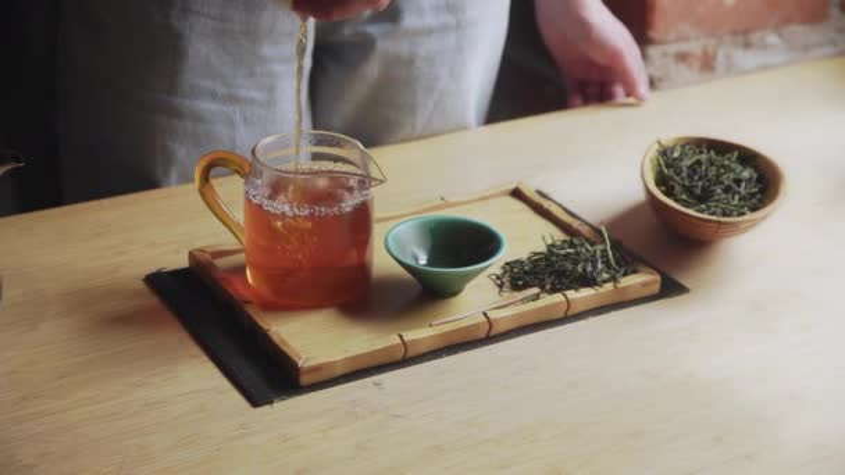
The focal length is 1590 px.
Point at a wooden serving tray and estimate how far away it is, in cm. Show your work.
Position in the image: (414, 306)
Edge pixels: (248, 322), (656, 272)
Apparent size = √((656 - 248)² + (322 - 272)²) = 411 px
Real size ≈ 26.3 cm
Distance = focal length × real size / apparent size = 1590 × 26.3 / 411 = 101.7 cm
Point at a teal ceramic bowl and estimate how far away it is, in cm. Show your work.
Position in the image: (445, 250)
Edge pixels: (385, 247), (503, 253)
Apparent size = √((503 - 385)² + (253 - 247)²) = 118 px
Real size ≈ 7.9 cm
Distance = focal length × real size / apparent size = 1590 × 7.9 / 118 = 106.4 cm
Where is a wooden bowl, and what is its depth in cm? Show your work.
Position in the image: (701, 220)
Edge pixels: (646, 195), (783, 195)
Apparent size = 783 - 646 = 137 px
Real size ≈ 9.4 cm
Distance = focal length × real size / apparent size = 1590 × 9.4 / 137 = 109.1 cm
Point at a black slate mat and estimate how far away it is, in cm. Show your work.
Position in the image: (261, 360)
Edge pixels: (195, 339), (687, 289)
Apparent size = √((687 - 195)² + (339 - 289)²) = 495 px
Real size ≈ 31.1 cm
Distance = focal length × real size / apparent size = 1590 × 31.1 / 495 = 99.9 cm
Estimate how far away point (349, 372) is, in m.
0.97
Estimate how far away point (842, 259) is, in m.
1.11
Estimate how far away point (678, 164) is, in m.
1.15
